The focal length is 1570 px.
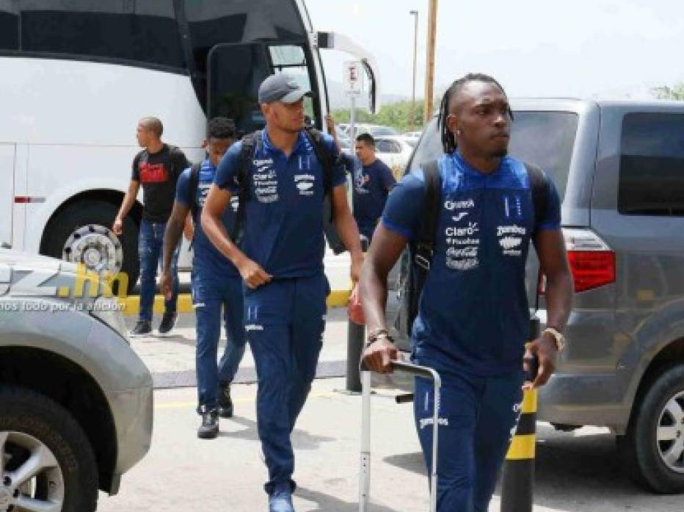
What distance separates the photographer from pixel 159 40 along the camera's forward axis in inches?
605

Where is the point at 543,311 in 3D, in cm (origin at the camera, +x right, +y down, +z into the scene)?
(89, 24, 693)

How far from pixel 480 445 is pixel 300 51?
11.8 m

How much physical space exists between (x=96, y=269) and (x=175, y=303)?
9.32ft

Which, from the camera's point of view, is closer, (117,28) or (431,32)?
(117,28)

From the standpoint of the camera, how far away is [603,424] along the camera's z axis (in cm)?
715

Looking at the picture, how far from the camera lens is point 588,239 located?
6.99 m

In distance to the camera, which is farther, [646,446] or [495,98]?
[646,446]

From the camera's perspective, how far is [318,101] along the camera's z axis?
16307 mm

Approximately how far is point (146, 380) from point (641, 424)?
2578mm

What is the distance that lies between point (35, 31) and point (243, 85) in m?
2.20

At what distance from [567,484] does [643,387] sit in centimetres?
72

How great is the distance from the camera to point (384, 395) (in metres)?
10.2

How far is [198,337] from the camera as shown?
853 centimetres

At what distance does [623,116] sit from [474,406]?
122 inches

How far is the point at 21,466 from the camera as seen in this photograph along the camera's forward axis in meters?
5.39

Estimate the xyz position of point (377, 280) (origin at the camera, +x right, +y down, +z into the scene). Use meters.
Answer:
(0.11, 0.07, 4.69)

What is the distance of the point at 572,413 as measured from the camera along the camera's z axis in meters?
7.02

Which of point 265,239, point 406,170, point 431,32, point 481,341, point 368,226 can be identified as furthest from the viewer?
point 431,32

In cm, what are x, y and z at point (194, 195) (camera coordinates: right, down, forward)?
(-83, -34, 881)

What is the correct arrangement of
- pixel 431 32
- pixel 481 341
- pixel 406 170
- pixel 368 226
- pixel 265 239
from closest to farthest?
pixel 481 341, pixel 265 239, pixel 406 170, pixel 368 226, pixel 431 32

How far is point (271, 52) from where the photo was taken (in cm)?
1598

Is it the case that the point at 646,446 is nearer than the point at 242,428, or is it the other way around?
the point at 646,446
